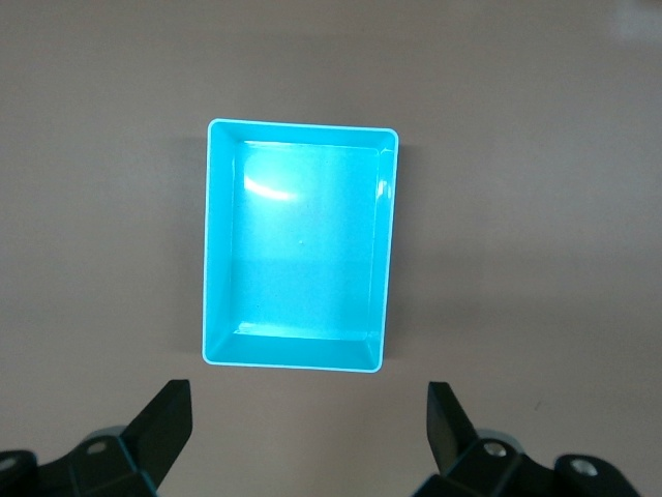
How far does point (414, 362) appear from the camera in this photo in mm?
644

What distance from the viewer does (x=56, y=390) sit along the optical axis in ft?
2.09

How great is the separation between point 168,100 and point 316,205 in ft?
0.88

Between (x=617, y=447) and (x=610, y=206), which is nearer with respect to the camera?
(x=610, y=206)

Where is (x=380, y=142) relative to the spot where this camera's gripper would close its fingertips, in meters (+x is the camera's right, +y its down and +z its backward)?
(0.075, -0.218, -0.400)

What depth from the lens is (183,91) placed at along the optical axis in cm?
59.1

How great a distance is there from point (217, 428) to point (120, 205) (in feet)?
1.26

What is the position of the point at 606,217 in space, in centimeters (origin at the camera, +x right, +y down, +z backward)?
(42.9, -5.5, -62.6)

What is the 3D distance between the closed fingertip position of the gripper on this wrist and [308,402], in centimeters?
51.6

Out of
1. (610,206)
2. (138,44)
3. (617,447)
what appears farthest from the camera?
(617,447)

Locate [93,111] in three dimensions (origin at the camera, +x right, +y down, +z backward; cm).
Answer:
(-35.8, -21.1, -59.1)

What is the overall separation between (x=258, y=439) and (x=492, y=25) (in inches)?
29.09

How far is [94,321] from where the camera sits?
0.63 m

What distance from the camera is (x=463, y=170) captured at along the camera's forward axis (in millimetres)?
613

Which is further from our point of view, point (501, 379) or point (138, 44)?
point (501, 379)

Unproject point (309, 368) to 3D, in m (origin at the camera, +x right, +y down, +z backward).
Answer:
(-0.033, 0.154, -0.537)

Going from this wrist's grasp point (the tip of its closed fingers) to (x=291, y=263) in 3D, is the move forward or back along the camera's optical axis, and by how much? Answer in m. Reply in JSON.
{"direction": "forward", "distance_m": 0.458}

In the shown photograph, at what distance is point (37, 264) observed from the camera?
0.61m

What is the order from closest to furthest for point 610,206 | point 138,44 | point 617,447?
point 138,44
point 610,206
point 617,447

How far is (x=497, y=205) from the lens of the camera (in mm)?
620

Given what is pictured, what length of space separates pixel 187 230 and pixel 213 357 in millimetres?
200

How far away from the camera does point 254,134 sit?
0.56 m

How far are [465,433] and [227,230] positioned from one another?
0.52m

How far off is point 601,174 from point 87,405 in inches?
35.15

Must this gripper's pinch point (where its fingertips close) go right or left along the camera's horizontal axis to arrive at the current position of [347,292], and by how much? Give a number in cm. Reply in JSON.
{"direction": "right", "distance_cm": 3.0}

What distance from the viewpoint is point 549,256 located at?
630mm
